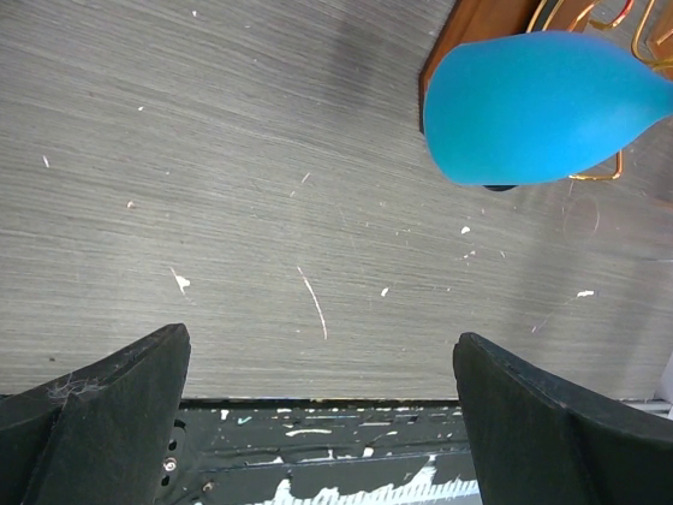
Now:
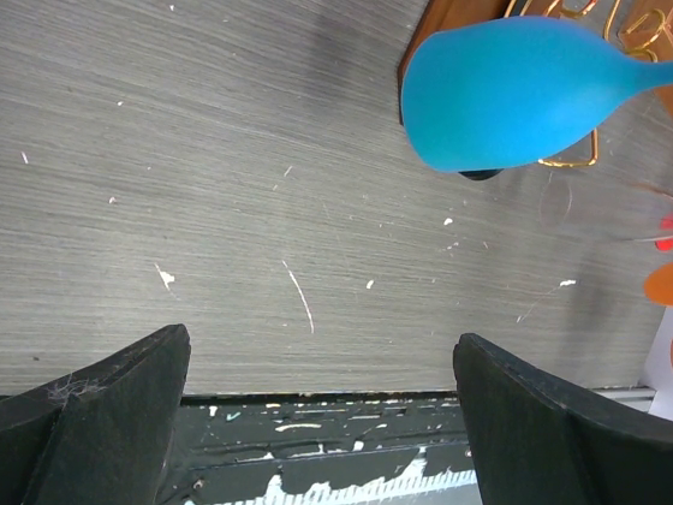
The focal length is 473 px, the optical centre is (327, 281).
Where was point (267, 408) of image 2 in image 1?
[278, 413]
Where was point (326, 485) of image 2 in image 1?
[334, 490]
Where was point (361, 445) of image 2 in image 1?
[370, 452]
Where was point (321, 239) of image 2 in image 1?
[337, 246]
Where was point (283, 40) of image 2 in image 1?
[304, 46]
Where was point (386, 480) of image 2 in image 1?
[395, 487]
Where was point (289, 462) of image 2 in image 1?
[298, 467]
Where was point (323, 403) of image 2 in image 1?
[334, 409]
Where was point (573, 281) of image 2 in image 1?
[591, 292]
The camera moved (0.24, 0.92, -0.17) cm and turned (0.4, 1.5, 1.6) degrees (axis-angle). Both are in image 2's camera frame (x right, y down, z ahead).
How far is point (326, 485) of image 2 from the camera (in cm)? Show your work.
Match in image 1: (334, 490)
Lens distortion: small
Corrected for the turn = (334, 490) rotated by (-0.4, -1.5, -1.6) degrees = (328, 494)
Parallax in y = 494 - 485 = 9 px, too small to triangulate
Depth by eye: about 50.1 cm
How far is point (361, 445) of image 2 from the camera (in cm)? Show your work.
Match in image 1: (370, 452)
Lens distortion: small
Corrected for the turn = (370, 452) rotated by (-0.4, -1.5, -1.6) degrees = (362, 454)
Parallax in y = 454 - 445 = 9 px, too small to triangulate
Depth by eye: about 51.1 cm
